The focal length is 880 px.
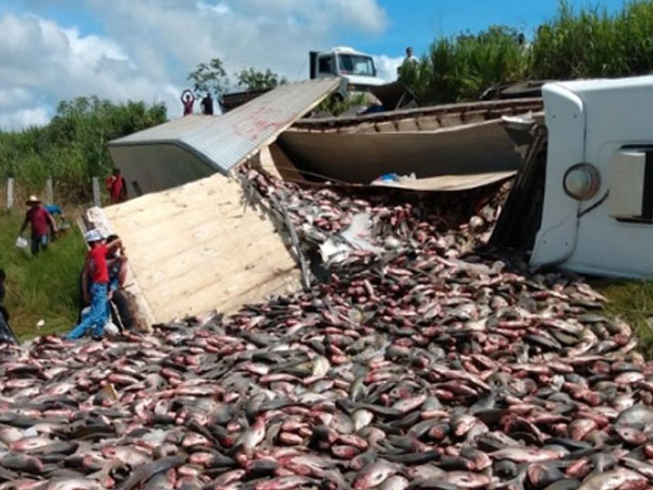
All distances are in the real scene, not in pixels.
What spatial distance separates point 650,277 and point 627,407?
2.85m

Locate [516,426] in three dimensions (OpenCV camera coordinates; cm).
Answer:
(128, 123, 602)

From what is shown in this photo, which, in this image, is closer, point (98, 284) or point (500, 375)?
point (500, 375)

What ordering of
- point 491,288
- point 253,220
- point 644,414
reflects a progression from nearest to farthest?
point 644,414 → point 491,288 → point 253,220

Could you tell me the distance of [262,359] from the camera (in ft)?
25.4

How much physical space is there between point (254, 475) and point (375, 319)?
156 inches

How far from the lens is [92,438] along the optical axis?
598cm

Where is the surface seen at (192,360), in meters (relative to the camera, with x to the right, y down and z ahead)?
(-1.25, 1.07, 8.06)

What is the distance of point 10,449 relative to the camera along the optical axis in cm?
568

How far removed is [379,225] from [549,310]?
3465 mm

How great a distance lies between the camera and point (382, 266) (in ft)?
33.9

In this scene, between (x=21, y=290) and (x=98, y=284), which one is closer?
(x=98, y=284)

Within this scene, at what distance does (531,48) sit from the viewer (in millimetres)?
18974

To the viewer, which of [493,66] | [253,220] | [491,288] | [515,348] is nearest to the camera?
[515,348]

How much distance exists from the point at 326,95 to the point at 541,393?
9111mm

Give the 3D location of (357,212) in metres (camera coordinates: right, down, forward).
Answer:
(0.41, -0.44, 11.95)

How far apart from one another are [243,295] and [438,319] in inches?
124

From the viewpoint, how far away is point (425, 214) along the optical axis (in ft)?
39.2

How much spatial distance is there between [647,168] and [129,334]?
566 centimetres

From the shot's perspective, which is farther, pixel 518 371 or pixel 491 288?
pixel 491 288

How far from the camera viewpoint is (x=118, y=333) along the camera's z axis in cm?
998

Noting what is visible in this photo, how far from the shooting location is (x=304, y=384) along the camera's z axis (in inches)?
278

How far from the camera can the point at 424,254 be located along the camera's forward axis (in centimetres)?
1069
